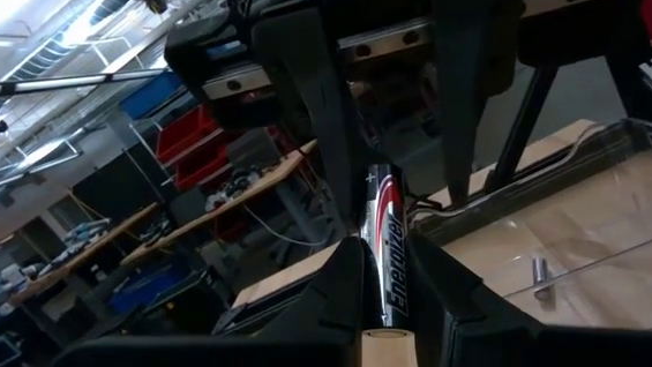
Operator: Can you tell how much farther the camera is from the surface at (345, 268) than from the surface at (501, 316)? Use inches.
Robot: 0.9 inches.
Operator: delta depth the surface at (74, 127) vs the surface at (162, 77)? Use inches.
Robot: 36.6 inches.
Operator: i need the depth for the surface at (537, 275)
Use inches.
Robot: 15.3 inches.
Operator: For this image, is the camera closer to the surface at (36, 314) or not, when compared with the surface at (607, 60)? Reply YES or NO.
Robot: NO.
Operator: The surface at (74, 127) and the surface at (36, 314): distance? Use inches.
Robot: 86.0 inches.
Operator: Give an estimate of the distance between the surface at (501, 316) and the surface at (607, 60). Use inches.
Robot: 21.2 inches.
